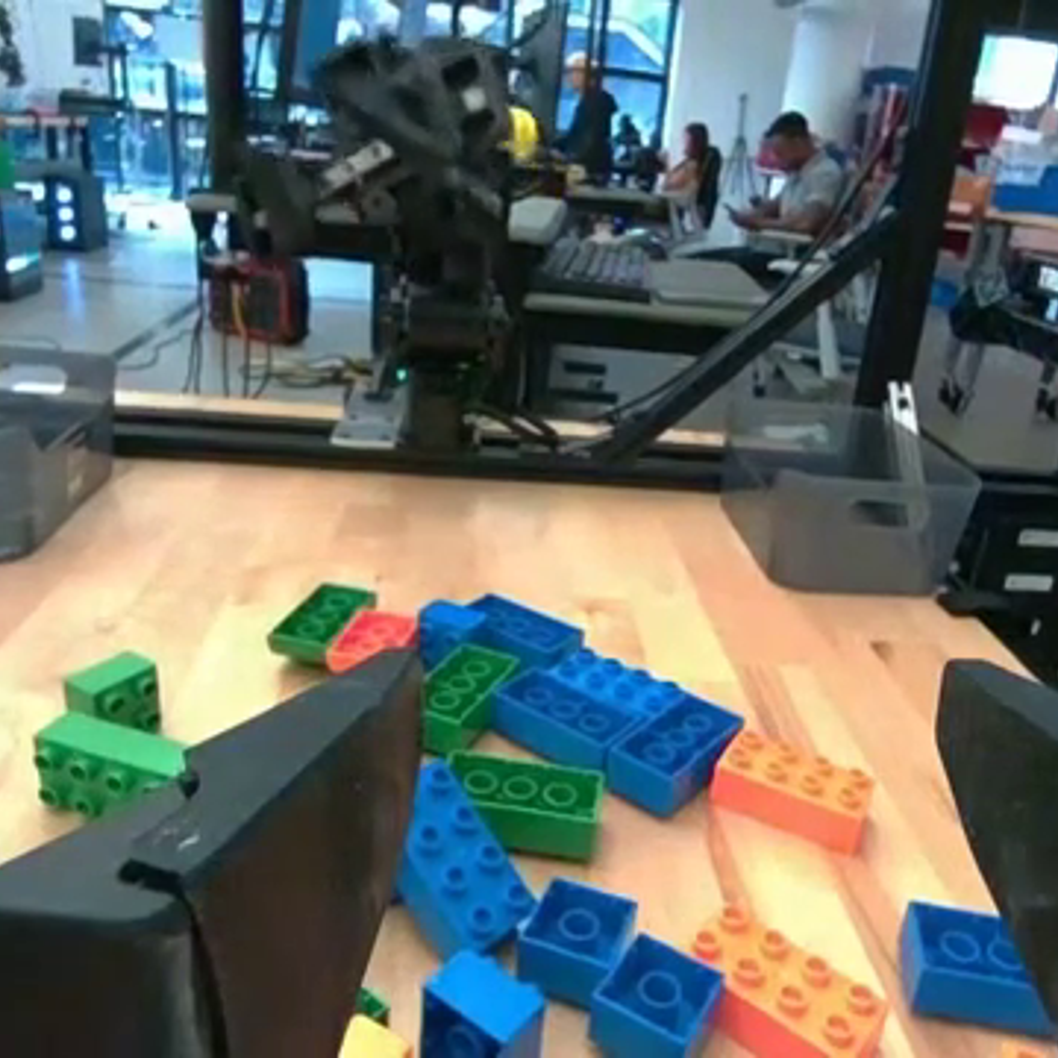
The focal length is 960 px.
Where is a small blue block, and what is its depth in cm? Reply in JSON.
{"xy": [480, 1012], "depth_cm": 27.2}
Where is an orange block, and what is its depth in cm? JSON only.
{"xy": [783, 783], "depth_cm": 40.9}
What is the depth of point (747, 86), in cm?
486.3
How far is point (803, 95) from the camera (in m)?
4.890
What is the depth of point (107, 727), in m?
0.372
